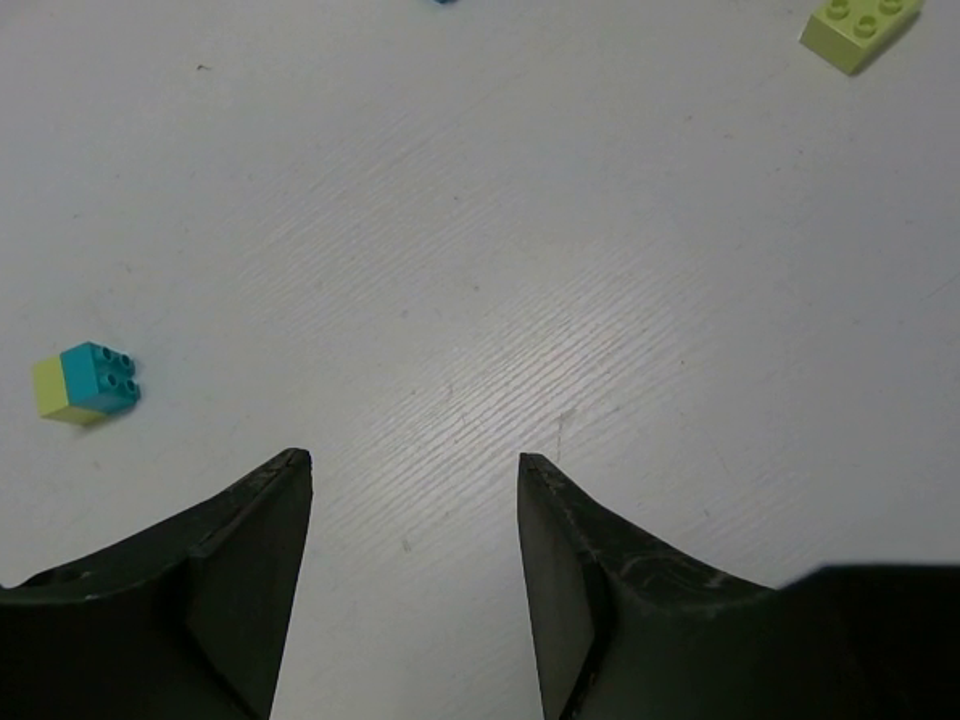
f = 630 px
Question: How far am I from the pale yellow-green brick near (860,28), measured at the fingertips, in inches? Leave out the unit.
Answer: 13

